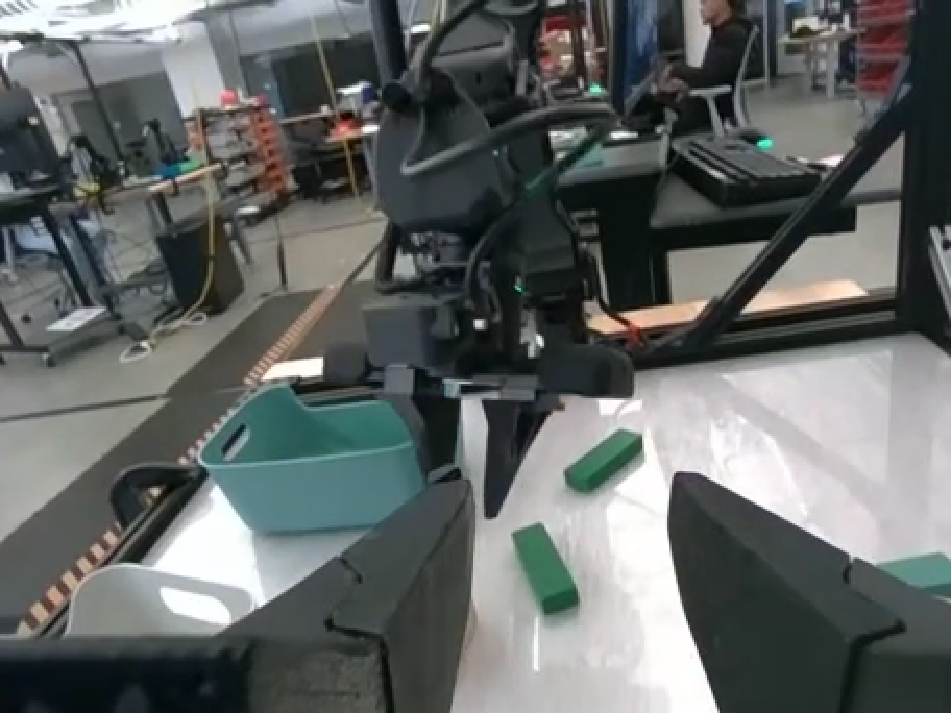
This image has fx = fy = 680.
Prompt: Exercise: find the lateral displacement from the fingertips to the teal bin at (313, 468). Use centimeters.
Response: My estimate is 15.9 cm left.

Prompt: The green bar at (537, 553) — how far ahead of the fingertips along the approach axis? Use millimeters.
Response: 298 mm more.

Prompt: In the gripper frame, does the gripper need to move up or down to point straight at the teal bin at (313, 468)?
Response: You'd move down.

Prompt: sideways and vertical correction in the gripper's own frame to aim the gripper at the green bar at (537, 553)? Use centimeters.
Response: Go 0.5 cm right and 21.3 cm down.

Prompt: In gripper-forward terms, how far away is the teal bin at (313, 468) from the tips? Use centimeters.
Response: About 35.3 cm.

